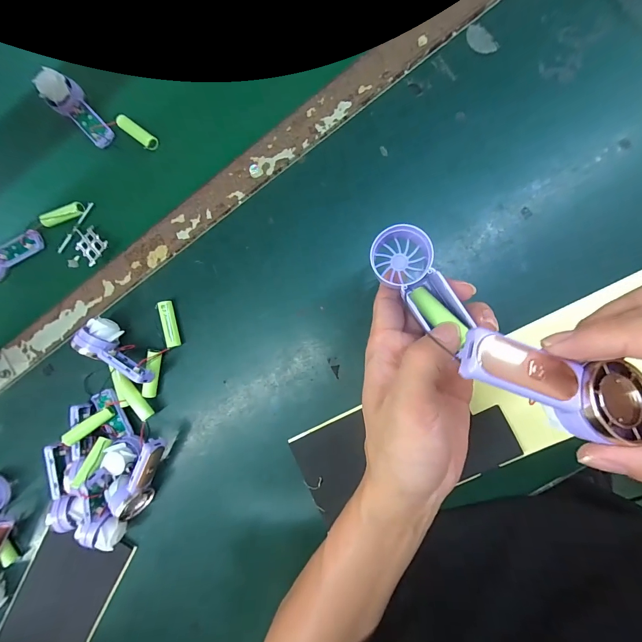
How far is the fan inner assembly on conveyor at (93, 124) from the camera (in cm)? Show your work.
Edge pixels: (37, 73), (154, 150)
Actual size ~ 15.0 cm
Size in pixels = sqrt((154 - 37)**2 + (150 - 73)**2) = 140 px
Focal length ~ 330 px
Depth = focal length * actual size / size in pixels = 330 * 15.0 / 140 = 35.4 cm
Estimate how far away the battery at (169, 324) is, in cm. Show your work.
Edge pixels: (163, 300), (174, 347)
Actual size ~ 5.3 cm
Size in pixels = sqrt((174 - 163)**2 + (347 - 300)**2) = 48 px
Depth = focal length * actual size / size in pixels = 330 * 5.3 / 48 = 36.4 cm
